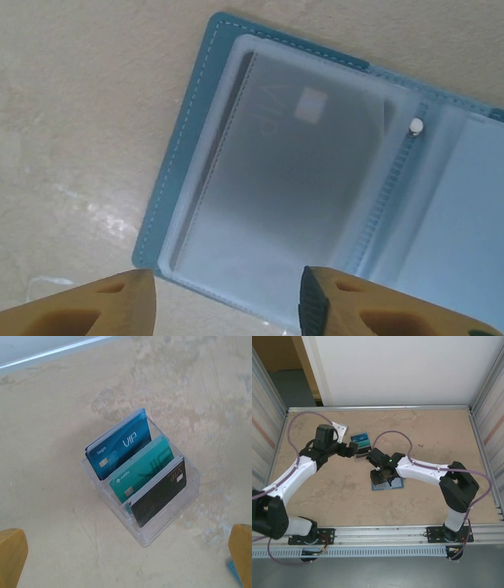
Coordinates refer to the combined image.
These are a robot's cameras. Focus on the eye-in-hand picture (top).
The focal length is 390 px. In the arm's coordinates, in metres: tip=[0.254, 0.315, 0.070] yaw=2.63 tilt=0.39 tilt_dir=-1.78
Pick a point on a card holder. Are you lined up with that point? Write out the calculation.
Card holder: pixel (475, 208)
Spot straight below the gripper: (248, 226)
Gap right in the picture ≈ 0.078 m
Gap up in the picture ≈ 0.008 m
Picture right, in the arm's axes = (cos(yaw), sin(yaw)) = (cos(2.63), sin(2.63)) = (-0.872, 0.490)
Picture up, in the arm's axes = (-sin(yaw), cos(yaw)) = (-0.490, -0.872)
Move = gap right × picture right + gap up × picture up = 0.078 × (-0.872, 0.490) + 0.008 × (-0.490, -0.872) = (-0.072, 0.031) m
Target = tip + move = (0.254, 0.315) + (-0.072, 0.031) = (0.182, 0.346) m
Length of the move = √((-0.072)² + 0.031²) = 0.078 m
Lined up (within 0.02 m)? 0.078 ≥ 0.02, so no
